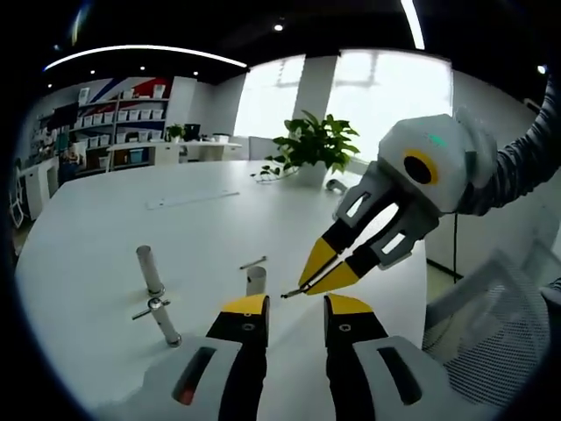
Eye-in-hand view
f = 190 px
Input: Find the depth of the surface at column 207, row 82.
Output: 13.0 ft
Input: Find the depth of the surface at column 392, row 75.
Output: 5.7 ft
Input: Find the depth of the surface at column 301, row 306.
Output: 0.7 ft
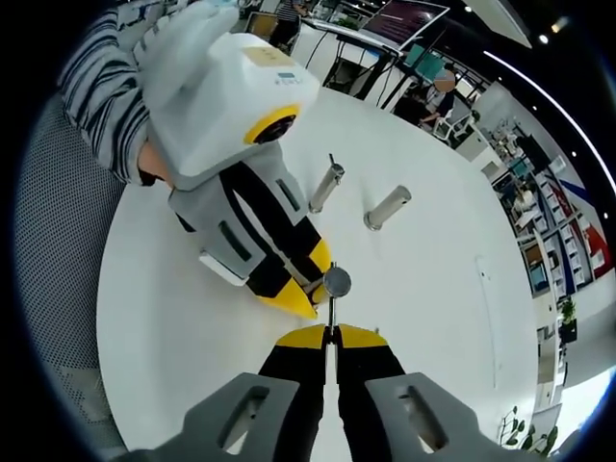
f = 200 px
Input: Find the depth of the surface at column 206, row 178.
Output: 0.3 ft
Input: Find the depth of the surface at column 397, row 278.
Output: 0.7 ft
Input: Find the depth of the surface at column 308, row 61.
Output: 4.4 ft
